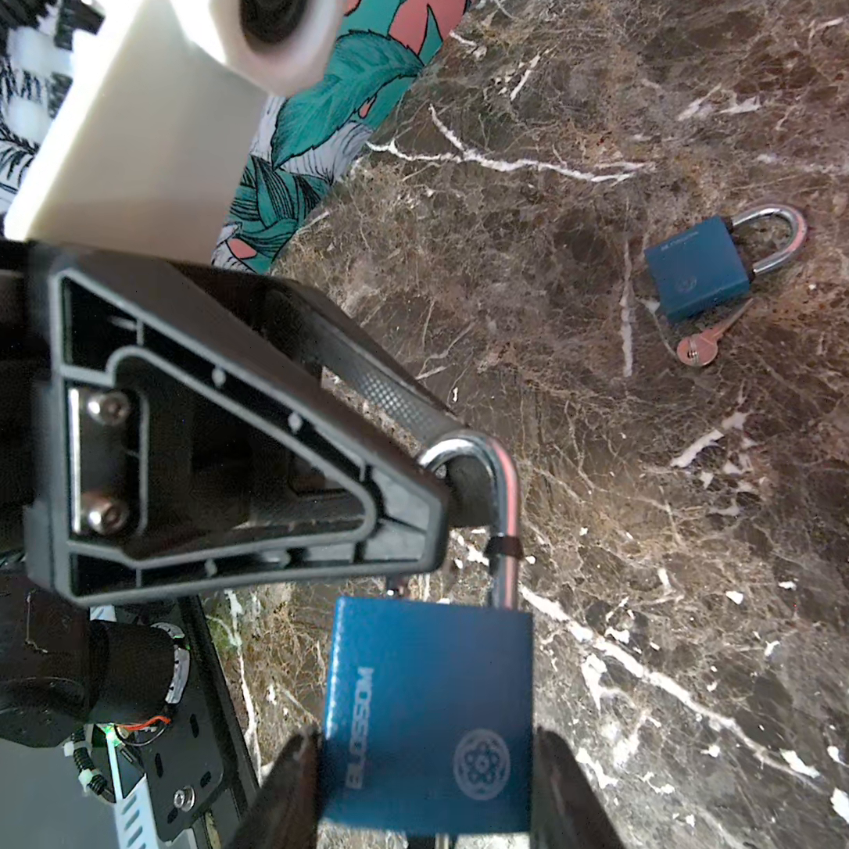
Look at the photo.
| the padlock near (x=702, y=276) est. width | 4 cm |
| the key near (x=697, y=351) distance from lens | 27 cm |
